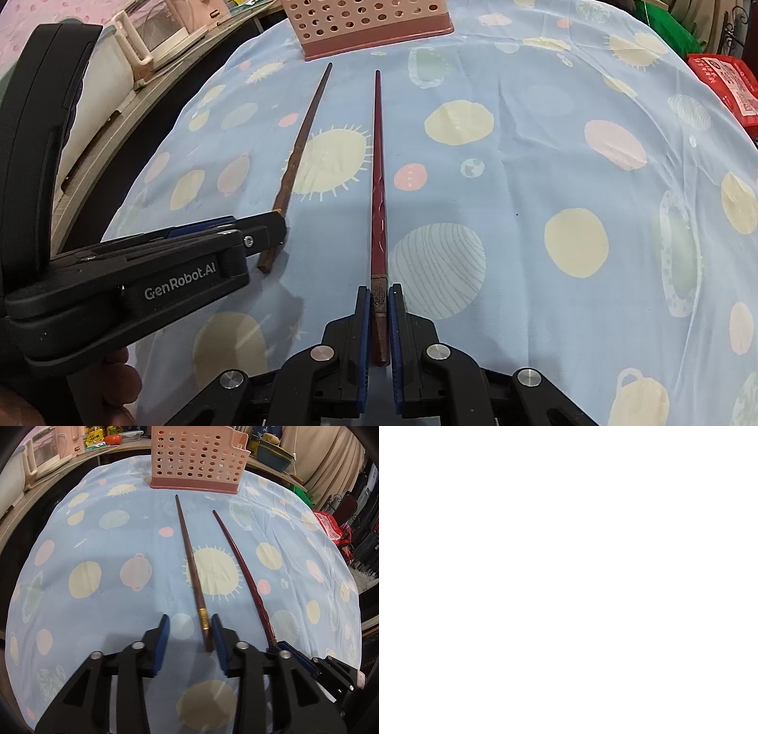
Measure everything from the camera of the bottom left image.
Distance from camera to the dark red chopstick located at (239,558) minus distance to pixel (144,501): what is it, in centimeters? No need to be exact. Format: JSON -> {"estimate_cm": -4}
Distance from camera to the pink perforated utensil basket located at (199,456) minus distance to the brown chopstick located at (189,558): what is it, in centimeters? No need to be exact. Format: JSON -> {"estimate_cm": 3}
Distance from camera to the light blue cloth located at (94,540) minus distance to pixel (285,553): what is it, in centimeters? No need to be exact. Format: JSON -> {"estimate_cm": -3}
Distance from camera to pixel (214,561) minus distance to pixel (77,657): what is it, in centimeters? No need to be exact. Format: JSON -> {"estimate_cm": 7}
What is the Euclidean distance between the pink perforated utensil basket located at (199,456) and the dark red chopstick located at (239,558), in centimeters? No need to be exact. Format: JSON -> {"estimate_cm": 19}
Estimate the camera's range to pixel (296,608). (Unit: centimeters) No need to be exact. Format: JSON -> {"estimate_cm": 15}
